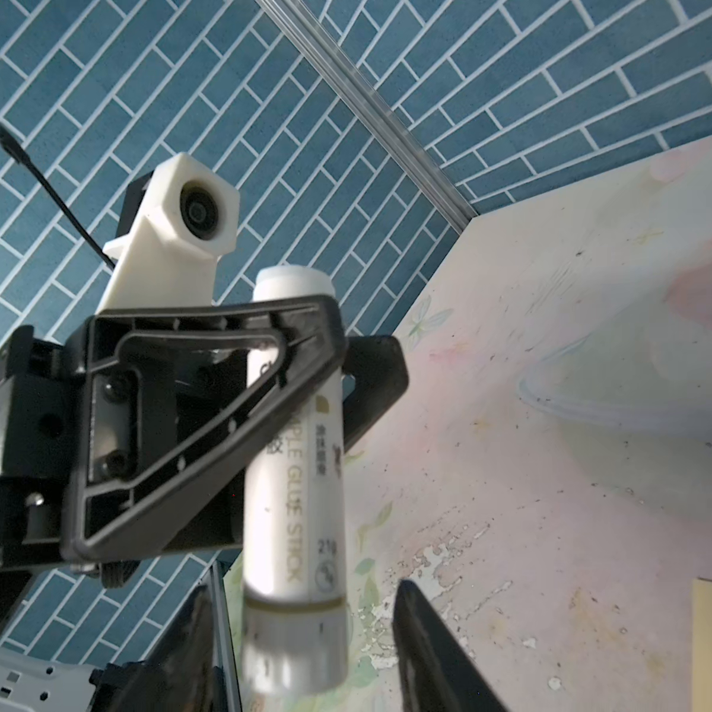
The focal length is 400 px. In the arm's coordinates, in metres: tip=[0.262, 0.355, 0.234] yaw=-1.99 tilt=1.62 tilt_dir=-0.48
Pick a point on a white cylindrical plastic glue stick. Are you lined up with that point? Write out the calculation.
White cylindrical plastic glue stick: pixel (294, 656)
Where the gripper would land if it went straight down: (293, 602)
Gap right in the image ≈ 0.000 m
Gap up in the image ≈ -0.011 m
Image right, in the arm's axes = (cos(yaw), sin(yaw)) = (cos(-1.99), sin(-1.99)) = (-0.407, -0.913)
Image up, in the arm's axes = (-sin(yaw), cos(yaw)) = (0.913, -0.407)
Move = gap right × image right + gap up × image up = 0.000 × (-0.407, -0.913) + (-0.011) × (0.913, -0.407) = (-0.010, 0.004) m
Goal = tip + move = (0.262, 0.355) + (-0.010, 0.004) = (0.252, 0.359) m
Distance to move = √((-0.010)² + 0.004²) = 0.011 m
Lined up (within 0.02 m)? 0.011 < 0.02, so yes
